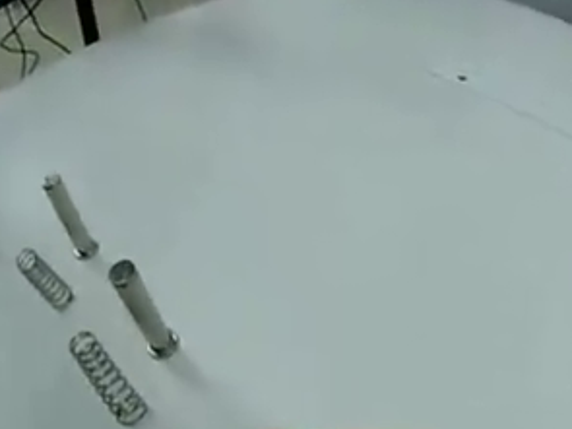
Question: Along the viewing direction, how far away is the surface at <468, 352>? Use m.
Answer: Around 0.176 meters.

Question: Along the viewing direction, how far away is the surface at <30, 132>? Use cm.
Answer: 36.9 centimeters.

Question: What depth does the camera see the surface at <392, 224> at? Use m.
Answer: Estimated at 0.243 meters.

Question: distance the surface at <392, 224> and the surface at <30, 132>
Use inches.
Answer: Roughly 14.6 inches in a straight line.

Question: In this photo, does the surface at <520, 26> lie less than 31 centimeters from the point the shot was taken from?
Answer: no

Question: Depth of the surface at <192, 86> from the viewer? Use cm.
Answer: I'd estimate 40.3 centimeters.

